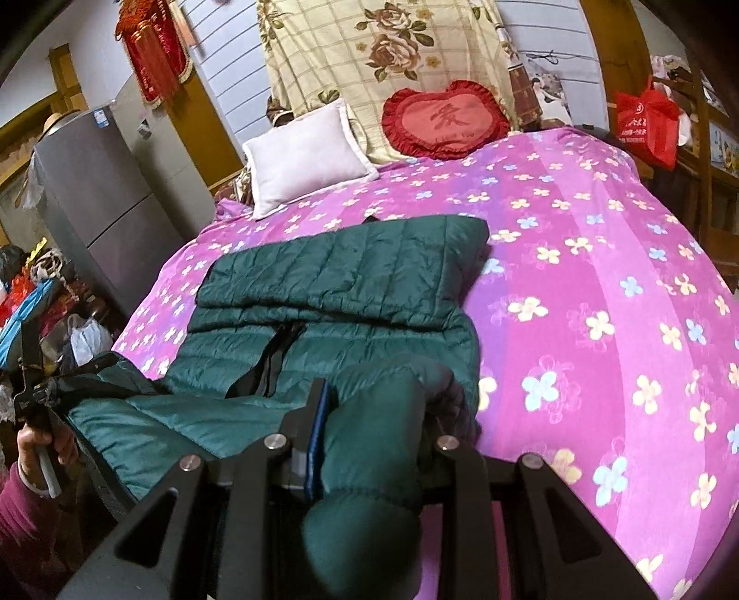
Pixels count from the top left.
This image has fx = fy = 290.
Question: Could you figure out which of the point at 178,239 and the point at 216,364 is farther away?
Answer: the point at 178,239

Question: Find the distance between the point at 548,206 and the camera. No need to be exact. Write numbers in words.
Answer: thirty-nine centimetres

Question: How far away does the point at 394,131 sit from the point where this was shot? No need to be exact. Write numbers in words.
Answer: eighty-eight centimetres

Question: Find the depth of the point at 314,462. No need to be exact. Write numbers in words.
Answer: seven centimetres

Question: How far is the point at 479,374 from where the picture was taken? No need to be exact. Write numbers in words.
Answer: twenty-three centimetres

Question: Judge whether the point at 284,316 lies more than 20 centimetres away from the camera.
Answer: yes

Question: Estimate the distance that separates the point at 479,374 and the point at 216,364. No need to be exact. Write numbers in words.
Answer: thirty-two centimetres

Question: So how far is the point at 178,239 from the point at 548,206? No need to be exact. Write numbers in words.
Answer: one hundred seventy-eight centimetres

